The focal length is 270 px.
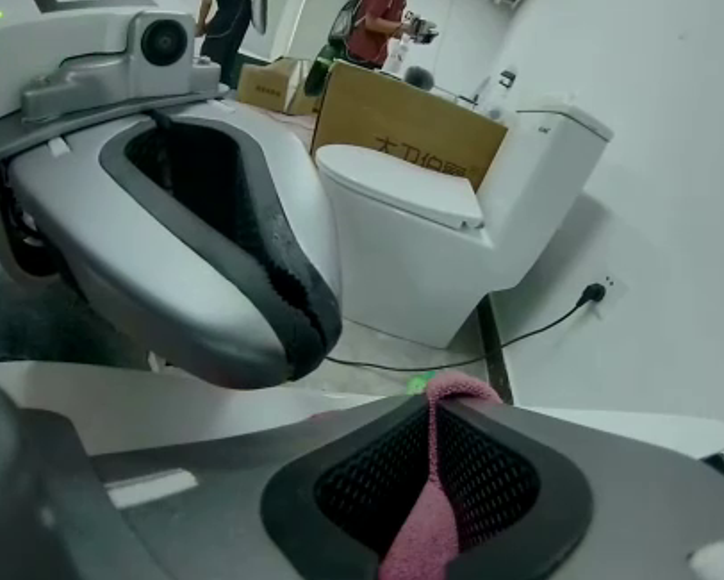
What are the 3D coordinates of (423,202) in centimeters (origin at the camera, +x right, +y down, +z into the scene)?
(12.2, -18.1, 52.6)

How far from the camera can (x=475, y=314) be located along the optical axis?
0.930 meters

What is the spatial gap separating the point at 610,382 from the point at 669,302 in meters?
0.172

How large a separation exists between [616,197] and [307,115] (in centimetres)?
344.6

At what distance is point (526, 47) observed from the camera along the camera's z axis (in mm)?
1306

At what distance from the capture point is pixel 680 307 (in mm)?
224

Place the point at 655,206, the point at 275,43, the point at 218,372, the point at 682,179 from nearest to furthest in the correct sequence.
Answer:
the point at 218,372
the point at 682,179
the point at 655,206
the point at 275,43

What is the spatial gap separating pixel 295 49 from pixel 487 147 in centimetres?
436.8

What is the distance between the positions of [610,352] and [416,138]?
0.830m

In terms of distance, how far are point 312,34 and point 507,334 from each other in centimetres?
479.5

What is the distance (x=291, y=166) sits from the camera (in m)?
0.080

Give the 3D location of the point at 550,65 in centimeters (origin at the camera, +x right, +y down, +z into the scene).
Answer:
(88.7, -115.3, 86.2)

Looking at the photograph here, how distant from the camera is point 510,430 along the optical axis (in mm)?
67

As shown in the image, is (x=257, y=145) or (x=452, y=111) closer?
(x=257, y=145)

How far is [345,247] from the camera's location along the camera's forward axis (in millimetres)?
646

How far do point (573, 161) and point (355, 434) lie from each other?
57.4cm

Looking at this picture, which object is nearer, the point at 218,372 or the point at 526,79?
the point at 218,372

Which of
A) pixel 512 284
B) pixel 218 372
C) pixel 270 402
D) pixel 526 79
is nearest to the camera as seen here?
pixel 218 372

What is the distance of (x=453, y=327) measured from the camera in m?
0.708

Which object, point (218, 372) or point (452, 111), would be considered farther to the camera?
point (452, 111)

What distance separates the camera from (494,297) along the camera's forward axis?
2.854ft

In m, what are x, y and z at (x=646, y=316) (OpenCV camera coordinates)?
(0.454, 0.059, 0.285)

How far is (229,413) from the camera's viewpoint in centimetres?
11.6
